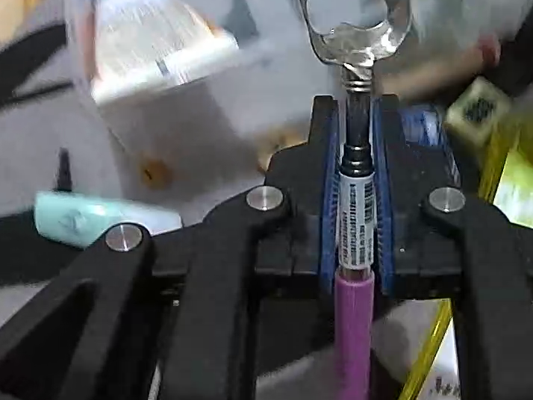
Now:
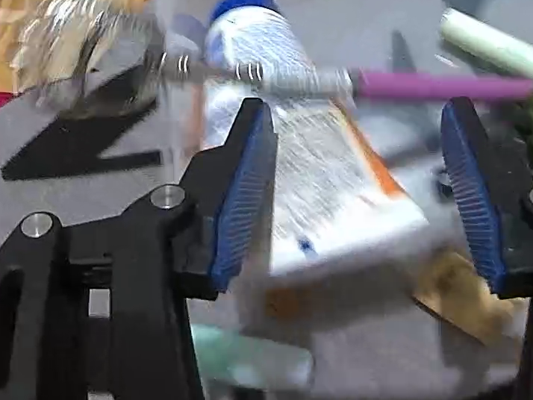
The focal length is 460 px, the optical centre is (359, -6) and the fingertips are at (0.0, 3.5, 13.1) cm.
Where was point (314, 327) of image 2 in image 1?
[181, 195]
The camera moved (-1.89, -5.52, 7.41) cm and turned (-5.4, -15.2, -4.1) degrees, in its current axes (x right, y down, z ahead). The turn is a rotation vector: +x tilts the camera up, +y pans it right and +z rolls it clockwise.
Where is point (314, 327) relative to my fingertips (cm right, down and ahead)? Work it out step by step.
Same point in image 1: (181, 195)
Lens distortion: too large to triangulate
Depth: about 14.3 cm
Right of the camera: about -1.7 cm
Down from the camera: about 12.9 cm
Offset = (right, down, depth) - fingertips = (-1.7, 12.9, 14.3) - (0.0, 3.5, 13.1) = (-1.7, 9.4, 1.2) cm
Would closing now pinch that exact spot? no
